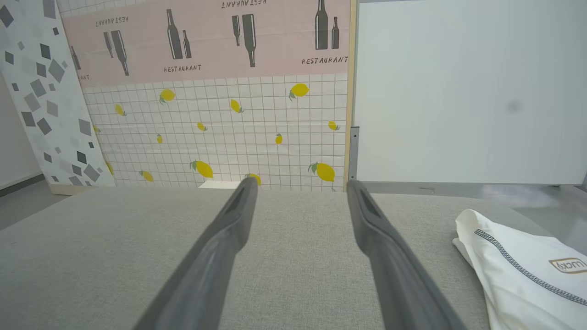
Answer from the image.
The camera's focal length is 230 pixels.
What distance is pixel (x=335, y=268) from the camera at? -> 29.7 cm
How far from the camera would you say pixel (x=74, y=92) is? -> 106.4 cm
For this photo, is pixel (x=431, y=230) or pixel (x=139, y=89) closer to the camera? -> Pixel (x=431, y=230)
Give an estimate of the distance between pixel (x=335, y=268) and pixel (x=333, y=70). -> 75.8 cm
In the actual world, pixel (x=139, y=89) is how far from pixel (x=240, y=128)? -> 49.7 cm
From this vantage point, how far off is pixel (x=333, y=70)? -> 86.3 cm
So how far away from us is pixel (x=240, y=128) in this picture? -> 100.3 cm
